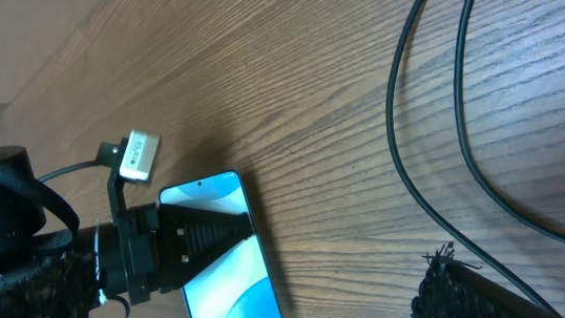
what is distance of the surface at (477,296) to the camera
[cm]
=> approx. 7.7 cm
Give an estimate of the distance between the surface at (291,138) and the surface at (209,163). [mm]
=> approx. 114 mm
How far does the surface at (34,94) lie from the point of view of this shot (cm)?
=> approx. 68.6 cm
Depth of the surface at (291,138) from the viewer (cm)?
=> approx. 30.8 cm
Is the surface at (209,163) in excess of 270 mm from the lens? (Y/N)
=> Y
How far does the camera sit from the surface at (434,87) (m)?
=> approx. 0.235 m
